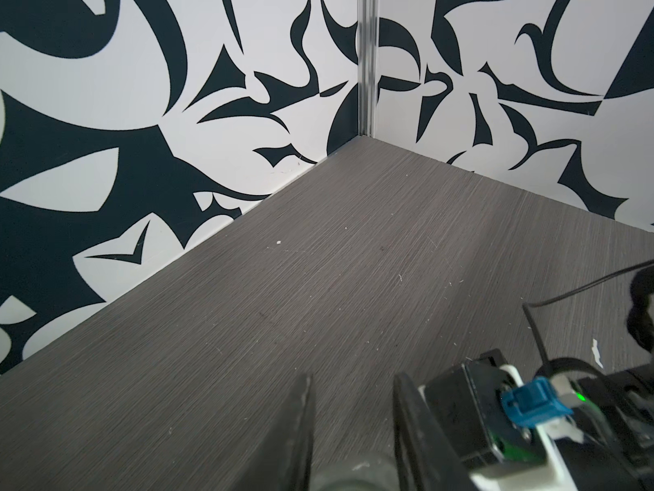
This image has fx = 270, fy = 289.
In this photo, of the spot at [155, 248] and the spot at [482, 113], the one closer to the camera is the spot at [155, 248].
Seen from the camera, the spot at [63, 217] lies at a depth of 36 cm.
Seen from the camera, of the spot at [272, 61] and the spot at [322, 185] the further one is the spot at [322, 185].
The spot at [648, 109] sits 38 cm from the camera.
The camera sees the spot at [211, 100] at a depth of 43 cm.
